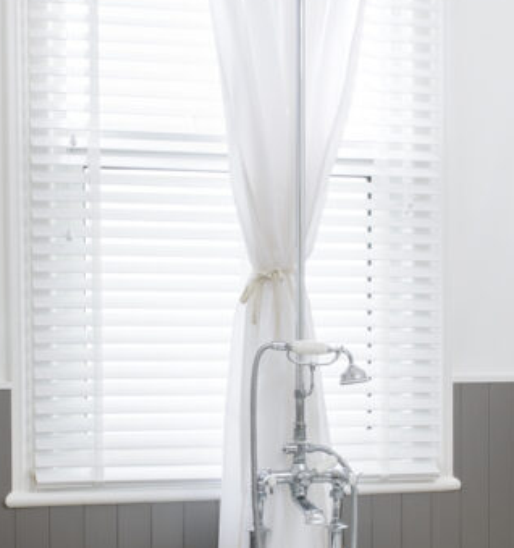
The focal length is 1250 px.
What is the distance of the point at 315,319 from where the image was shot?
11.3 feet

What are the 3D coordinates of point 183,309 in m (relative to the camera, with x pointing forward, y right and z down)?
(3.33, -0.20, 0.09)

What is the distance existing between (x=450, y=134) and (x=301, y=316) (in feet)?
2.56

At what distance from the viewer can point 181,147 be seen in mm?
3345

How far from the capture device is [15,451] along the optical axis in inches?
127

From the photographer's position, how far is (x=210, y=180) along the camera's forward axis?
3378 millimetres

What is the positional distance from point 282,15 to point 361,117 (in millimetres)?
426

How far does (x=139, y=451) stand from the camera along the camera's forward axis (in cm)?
330

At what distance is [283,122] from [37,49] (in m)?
0.67

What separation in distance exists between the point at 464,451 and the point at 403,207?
0.72 m

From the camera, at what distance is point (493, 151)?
3628 mm

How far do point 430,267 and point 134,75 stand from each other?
3.23 ft

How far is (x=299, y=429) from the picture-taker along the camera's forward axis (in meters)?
3.06

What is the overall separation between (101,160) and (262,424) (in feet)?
2.66

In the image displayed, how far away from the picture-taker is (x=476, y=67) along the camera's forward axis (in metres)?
3.61

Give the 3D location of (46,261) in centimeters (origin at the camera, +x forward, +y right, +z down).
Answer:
(325, -55, -3)

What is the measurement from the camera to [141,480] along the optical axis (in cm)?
330

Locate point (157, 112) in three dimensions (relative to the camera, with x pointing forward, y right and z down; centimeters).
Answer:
(334, -27, -43)
